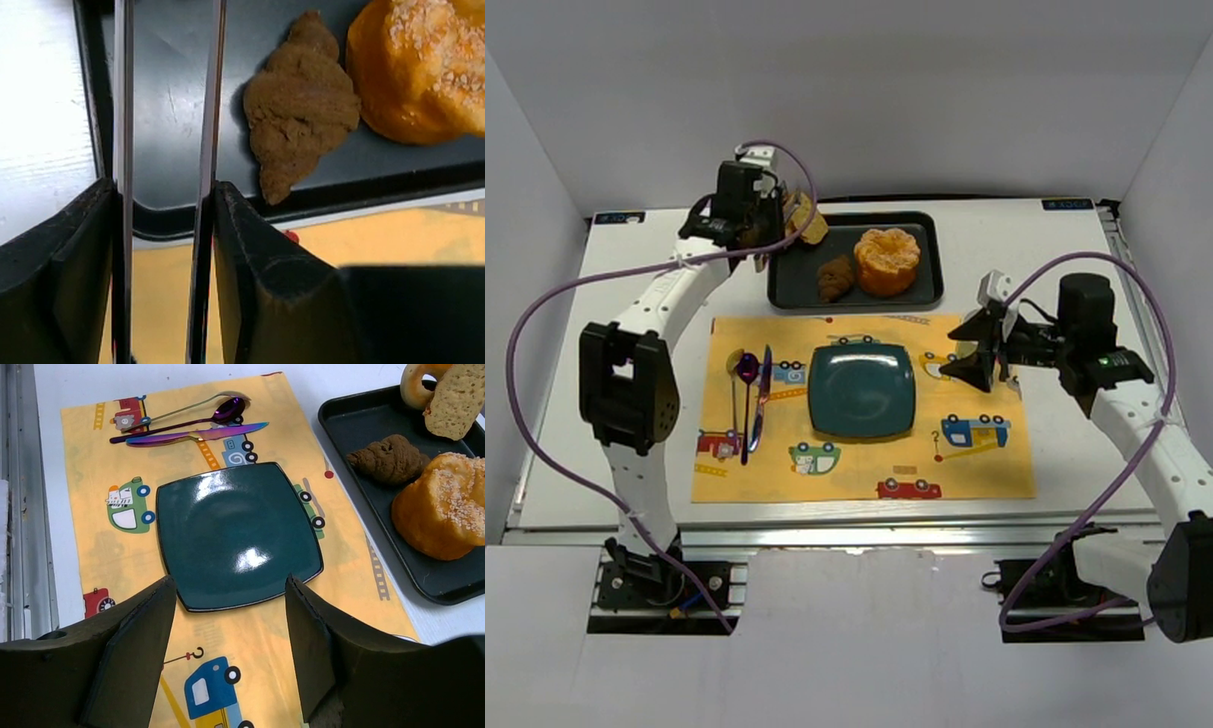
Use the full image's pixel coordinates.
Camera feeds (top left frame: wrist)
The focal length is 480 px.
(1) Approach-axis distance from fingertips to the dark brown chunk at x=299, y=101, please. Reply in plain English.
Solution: For the fingertips to be even with the dark brown chunk at x=299, y=101, the arm must advance 4.3 in.
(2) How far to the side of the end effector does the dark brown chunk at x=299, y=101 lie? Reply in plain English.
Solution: Centering the tool tip on the dark brown chunk at x=299, y=101 calls for a sideways translation of 2.9 in to the right.
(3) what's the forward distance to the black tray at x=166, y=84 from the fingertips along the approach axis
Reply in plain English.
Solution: Depth-wise, along the approach, the black tray at x=166, y=84 lies in front of the fingers by 5.8 in.
